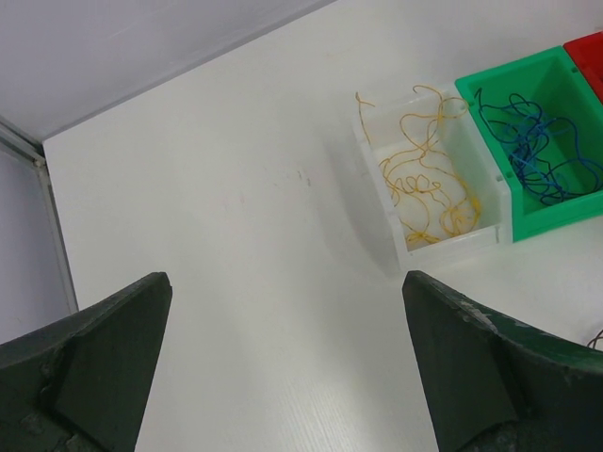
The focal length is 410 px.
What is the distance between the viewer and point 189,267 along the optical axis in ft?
1.655

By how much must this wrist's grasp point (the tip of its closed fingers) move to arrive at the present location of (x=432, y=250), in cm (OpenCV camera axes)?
(14.3, 0.7, 27.9)

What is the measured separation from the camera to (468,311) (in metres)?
0.102

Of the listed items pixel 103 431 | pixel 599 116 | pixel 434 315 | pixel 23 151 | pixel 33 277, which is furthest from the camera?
pixel 23 151

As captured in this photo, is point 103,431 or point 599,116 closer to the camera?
point 103,431

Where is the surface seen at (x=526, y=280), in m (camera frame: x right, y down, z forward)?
(0.242, 0.059, 0.443)

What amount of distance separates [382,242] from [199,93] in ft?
1.129

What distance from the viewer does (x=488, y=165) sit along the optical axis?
41.2cm

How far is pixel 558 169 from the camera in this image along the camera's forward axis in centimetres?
47.2

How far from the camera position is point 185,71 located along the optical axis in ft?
2.010

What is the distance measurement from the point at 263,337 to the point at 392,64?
39.9 cm

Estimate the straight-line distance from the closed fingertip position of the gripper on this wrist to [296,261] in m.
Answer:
0.339

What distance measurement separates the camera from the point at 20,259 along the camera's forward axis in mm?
506

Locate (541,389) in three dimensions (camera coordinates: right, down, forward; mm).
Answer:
(40, 27, 69)

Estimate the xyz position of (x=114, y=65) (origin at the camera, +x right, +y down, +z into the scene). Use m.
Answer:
(-0.270, -0.232, 0.578)

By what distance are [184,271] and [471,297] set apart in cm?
33.7

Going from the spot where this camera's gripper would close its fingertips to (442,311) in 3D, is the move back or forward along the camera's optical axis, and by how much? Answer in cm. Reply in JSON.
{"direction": "back", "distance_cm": 3.8}

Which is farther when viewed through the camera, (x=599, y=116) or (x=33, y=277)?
(x=33, y=277)

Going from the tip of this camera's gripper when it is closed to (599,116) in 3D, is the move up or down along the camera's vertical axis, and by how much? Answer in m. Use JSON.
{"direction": "up", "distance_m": 0.129}

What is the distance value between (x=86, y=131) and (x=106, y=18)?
16.9 cm

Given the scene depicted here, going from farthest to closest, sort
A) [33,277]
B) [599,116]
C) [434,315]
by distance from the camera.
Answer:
1. [33,277]
2. [599,116]
3. [434,315]

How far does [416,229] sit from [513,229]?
9.9 centimetres

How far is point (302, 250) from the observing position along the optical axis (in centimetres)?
49.1

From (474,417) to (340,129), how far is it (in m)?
0.477

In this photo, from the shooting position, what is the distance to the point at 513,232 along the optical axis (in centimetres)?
42.5

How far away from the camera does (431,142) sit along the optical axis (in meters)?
0.504

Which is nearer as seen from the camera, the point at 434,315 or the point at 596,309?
the point at 434,315
